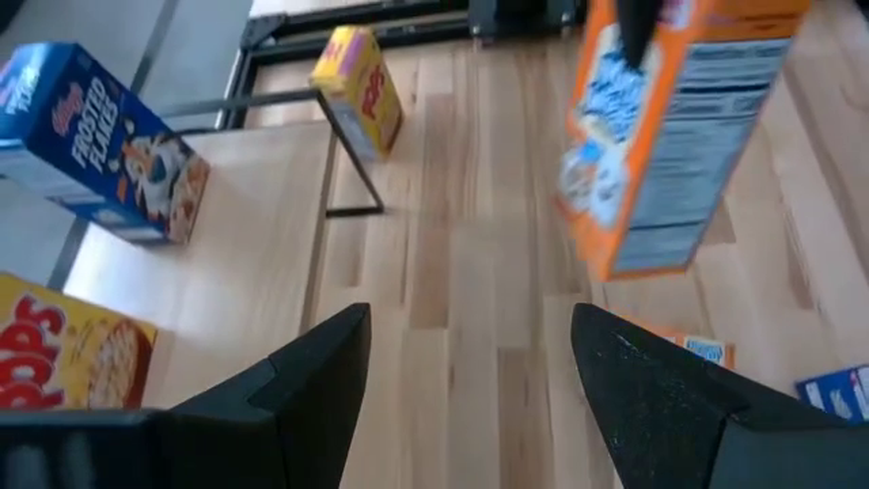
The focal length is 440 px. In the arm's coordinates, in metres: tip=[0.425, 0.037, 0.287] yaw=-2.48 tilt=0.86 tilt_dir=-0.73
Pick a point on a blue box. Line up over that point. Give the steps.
Blue box: at (834, 391)
Spot straight below the gripper: (525, 434)
Gap right in the picture ≈ 0.212 m
Gap up in the picture ≈ 0.018 m
Picture right, in the arm's axes = (cos(yaw), sin(yaw)) = (cos(-2.48), sin(-2.48)) = (-0.789, -0.614)
Picture up, in the arm's axes = (-sin(yaw), cos(yaw)) = (0.614, -0.789)
Move = gap right × picture right + gap up × picture up = 0.212 × (-0.789, -0.614) + 0.018 × (0.614, -0.789) = (-0.156, -0.144) m
Target = tip + move = (0.425, 0.037) + (-0.156, -0.144) = (0.269, -0.107) m
Length of the move = √((-0.156)² + (-0.144)²) = 0.212 m
Lined up to begin with (within 0.02 m)? 0.212 ≥ 0.02, so no
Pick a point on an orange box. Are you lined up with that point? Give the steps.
Orange box: at (666, 109)
Spot straight below the gripper: (525, 434)
Gap right in the picture ≈ 0.067 m
Gap up in the picture ≈ 0.080 m
Picture right, in the arm's axes = (cos(yaw), sin(yaw)) = (cos(-2.48), sin(-2.48)) = (-0.789, -0.614)
Picture up, in the arm's axes = (-sin(yaw), cos(yaw)) = (0.614, -0.789)
Move = gap right × picture right + gap up × picture up = 0.067 × (-0.789, -0.614) + 0.080 × (0.614, -0.789) = (-0.004, -0.104) m
Target = tip + move = (0.425, 0.037) + (-0.004, -0.104) = (0.421, -0.067) m
Length of the move = √((-0.004)² + (-0.104)²) = 0.104 m
Lined up (within 0.02 m)? 0.104 ≥ 0.02, so no
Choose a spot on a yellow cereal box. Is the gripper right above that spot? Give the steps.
Yellow cereal box: at (76, 348)
Spot straight below the gripper: (525, 434)
Gap right in the picture ≈ -0.231 m
Gap up in the picture ≈ 0.029 m
Picture right, in the arm's axes = (cos(yaw), sin(yaw)) = (cos(-2.48), sin(-2.48)) = (-0.789, -0.614)
Picture up, in the arm's axes = (-sin(yaw), cos(yaw)) = (0.614, -0.789)
Move = gap right × picture right + gap up × picture up = -0.231 × (-0.789, -0.614) + 0.029 × (0.614, -0.789) = (0.200, 0.119) m
Target = tip + move = (0.425, 0.037) + (0.200, 0.119) = (0.625, 0.156) m
Length of the move = √(0.200² + 0.119²) = 0.233 m
Lined up (within 0.02 m)? 0.233 ≥ 0.02, so no
